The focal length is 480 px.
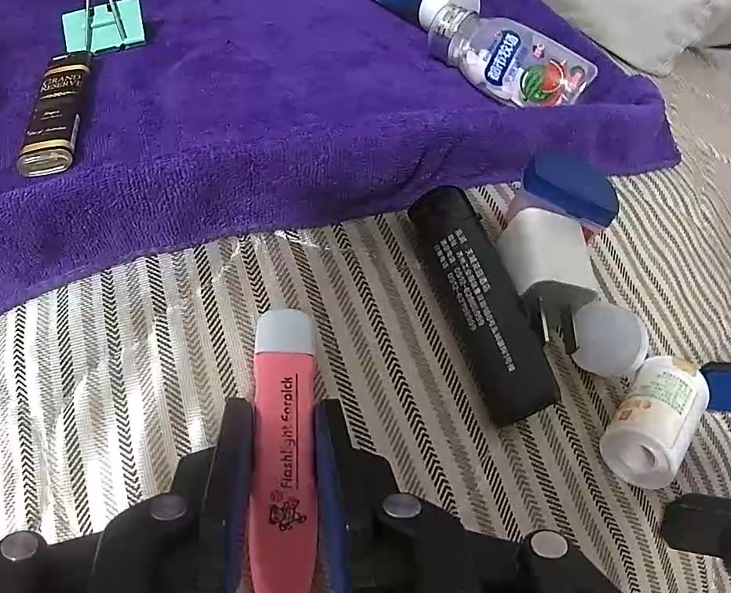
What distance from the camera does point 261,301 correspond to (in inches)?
5.66

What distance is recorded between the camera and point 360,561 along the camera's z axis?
0.072 metres

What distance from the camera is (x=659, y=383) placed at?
123mm

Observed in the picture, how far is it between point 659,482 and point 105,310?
180 millimetres

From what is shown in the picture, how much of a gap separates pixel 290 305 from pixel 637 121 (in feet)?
0.569

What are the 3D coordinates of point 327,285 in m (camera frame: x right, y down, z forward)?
(-0.012, -0.003, 0.150)

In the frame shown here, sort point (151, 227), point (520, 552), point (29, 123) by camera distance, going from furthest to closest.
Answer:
point (29, 123), point (151, 227), point (520, 552)

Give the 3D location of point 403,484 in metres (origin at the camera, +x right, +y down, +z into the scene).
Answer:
(0.011, 0.050, 0.122)

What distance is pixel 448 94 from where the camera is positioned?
0.693 ft

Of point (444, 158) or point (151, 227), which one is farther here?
point (444, 158)

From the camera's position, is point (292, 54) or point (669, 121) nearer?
point (292, 54)

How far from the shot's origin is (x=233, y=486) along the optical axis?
8.4 cm

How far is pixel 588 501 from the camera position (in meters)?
0.127

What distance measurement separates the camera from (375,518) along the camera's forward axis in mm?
79

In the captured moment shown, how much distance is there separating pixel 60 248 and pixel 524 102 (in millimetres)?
198

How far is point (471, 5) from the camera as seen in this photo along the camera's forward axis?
0.224m

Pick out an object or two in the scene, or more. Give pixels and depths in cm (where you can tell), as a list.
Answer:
- teal binder clip (106, 23): 18.5 cm
- pink highlighter (283, 478): 10.8 cm
- striped bedcover (38, 454): 10.5 cm
- black-and-gold lighter (55, 117): 15.1 cm
- purple towel (210, 140)
- clear watermelon-label bottle (517, 62)

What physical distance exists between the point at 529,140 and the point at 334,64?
10.1 centimetres
